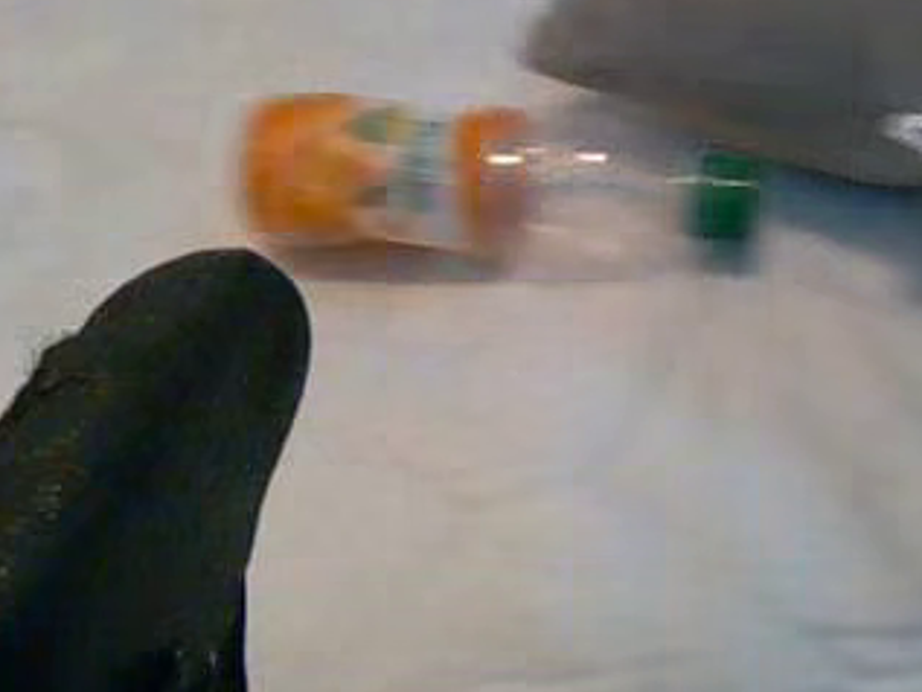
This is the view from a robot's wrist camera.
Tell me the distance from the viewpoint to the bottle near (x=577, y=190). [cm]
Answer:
42.0 centimeters
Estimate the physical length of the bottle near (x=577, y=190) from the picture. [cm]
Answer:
17.7 centimeters
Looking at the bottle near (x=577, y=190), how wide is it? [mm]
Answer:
54 millimeters
